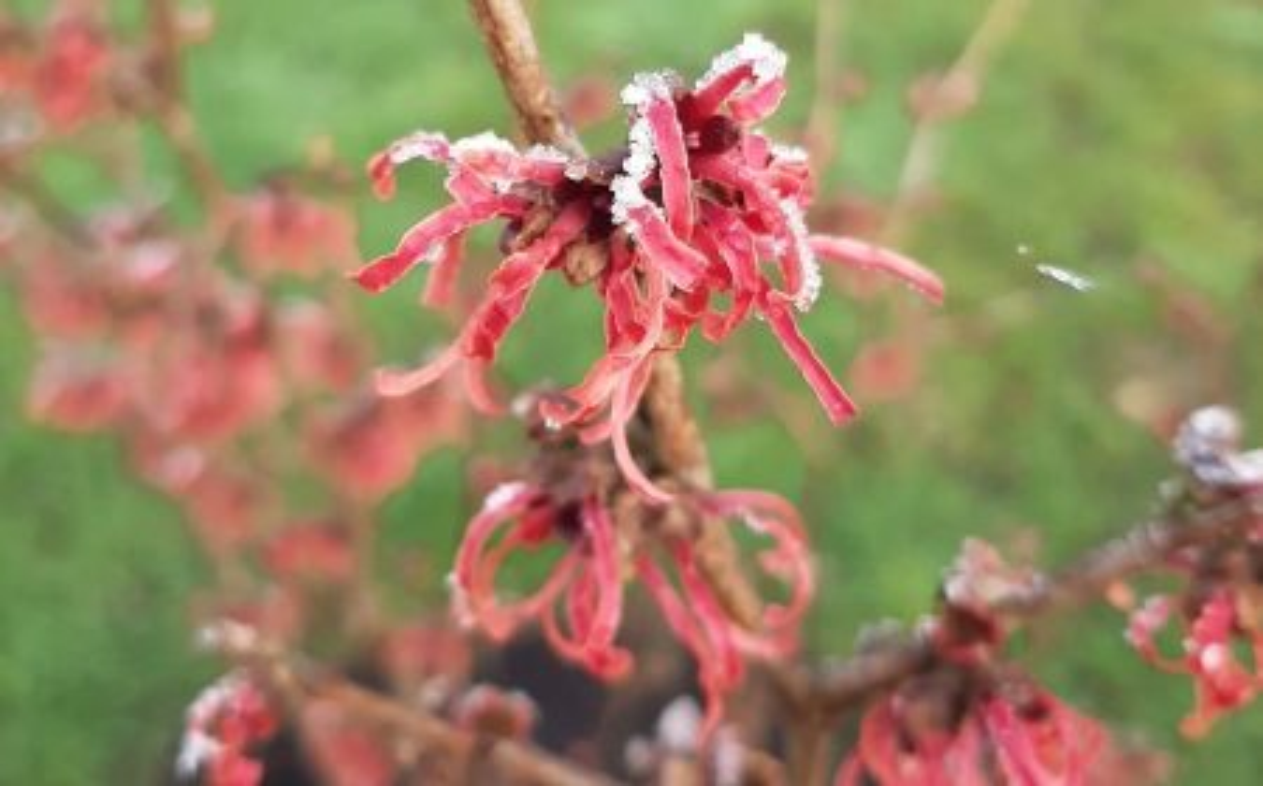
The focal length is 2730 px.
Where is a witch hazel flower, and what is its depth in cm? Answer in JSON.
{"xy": [638, 242], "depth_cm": 14.8}
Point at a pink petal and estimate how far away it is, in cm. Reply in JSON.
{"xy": [672, 164], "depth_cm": 14.8}
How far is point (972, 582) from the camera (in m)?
0.193
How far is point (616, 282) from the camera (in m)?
0.155
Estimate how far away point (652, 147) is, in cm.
15.0
